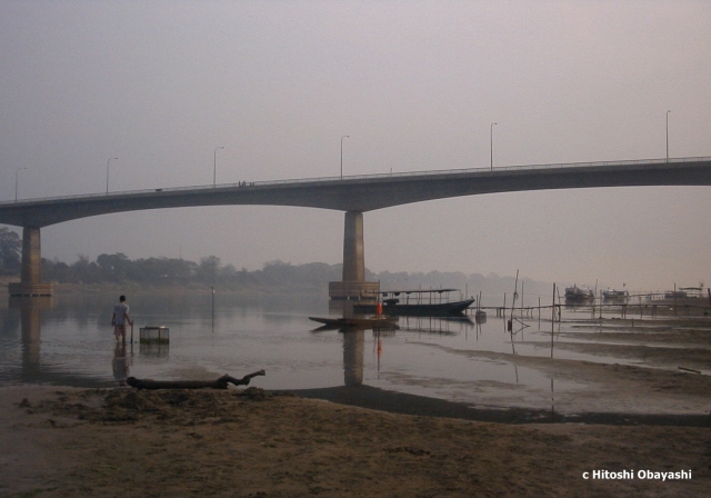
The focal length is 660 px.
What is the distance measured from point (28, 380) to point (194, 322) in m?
26.9

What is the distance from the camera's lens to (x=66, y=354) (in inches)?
896

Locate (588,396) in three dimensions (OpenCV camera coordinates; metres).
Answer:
(5.17, 3.27, 14.66)

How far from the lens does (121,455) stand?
28.2ft

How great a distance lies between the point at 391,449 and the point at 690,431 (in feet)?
16.4

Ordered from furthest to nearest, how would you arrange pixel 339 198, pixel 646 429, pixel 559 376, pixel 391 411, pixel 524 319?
pixel 339 198, pixel 524 319, pixel 559 376, pixel 391 411, pixel 646 429

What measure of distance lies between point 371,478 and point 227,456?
6.75ft

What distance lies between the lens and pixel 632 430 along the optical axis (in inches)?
419

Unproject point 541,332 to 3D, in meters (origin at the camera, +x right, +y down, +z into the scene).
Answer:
(10.31, 4.65, 36.56)

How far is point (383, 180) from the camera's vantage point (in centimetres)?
7438

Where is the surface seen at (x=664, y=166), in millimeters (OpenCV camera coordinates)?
(29641, -7929, 63250)

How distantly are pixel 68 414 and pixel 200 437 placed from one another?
322 cm

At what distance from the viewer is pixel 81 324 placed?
40219mm

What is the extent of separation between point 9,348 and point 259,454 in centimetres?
2004

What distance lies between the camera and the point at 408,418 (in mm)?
11477

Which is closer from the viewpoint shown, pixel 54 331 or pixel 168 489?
pixel 168 489

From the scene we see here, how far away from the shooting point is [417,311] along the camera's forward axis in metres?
55.1

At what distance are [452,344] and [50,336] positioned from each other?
1864 centimetres

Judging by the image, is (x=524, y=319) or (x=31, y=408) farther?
(x=524, y=319)

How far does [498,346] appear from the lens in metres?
28.3

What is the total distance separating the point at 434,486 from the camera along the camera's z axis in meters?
7.45

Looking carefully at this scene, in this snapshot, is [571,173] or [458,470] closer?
[458,470]

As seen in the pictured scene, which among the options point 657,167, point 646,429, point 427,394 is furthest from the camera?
point 657,167
